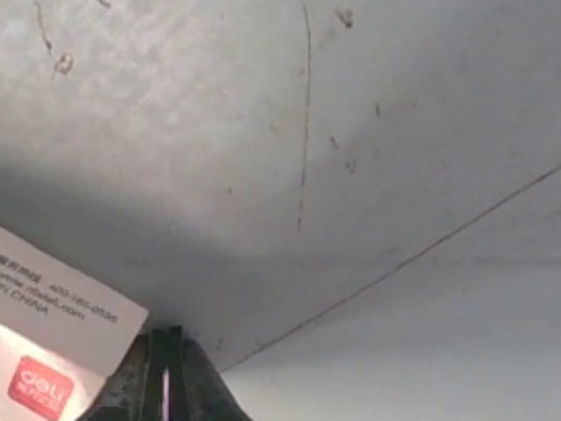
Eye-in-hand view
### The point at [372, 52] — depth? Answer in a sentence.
The depth is 110 mm.

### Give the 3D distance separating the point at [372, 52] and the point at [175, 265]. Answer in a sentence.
I get 47 mm.

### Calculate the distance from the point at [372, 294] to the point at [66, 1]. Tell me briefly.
Around 61 mm, point to point.

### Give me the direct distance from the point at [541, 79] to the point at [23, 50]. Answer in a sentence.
My estimate is 65 mm.

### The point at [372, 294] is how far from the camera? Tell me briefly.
Somewhere near 134 mm.

